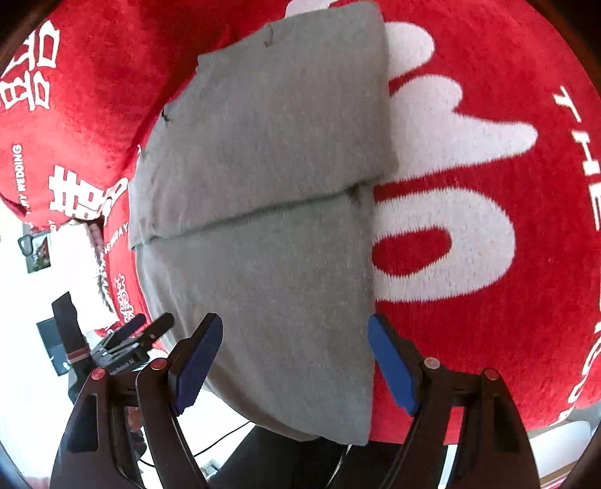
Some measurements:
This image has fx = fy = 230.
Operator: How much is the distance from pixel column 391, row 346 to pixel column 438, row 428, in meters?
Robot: approx 0.045 m
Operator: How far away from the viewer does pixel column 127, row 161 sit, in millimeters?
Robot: Its depth is about 369 mm.
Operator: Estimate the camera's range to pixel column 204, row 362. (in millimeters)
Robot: Estimated at 89 mm.
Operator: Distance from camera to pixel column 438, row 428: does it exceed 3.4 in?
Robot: nope
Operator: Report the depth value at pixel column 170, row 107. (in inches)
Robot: Approximately 9.5 in.
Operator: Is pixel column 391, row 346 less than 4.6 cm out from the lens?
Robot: nope
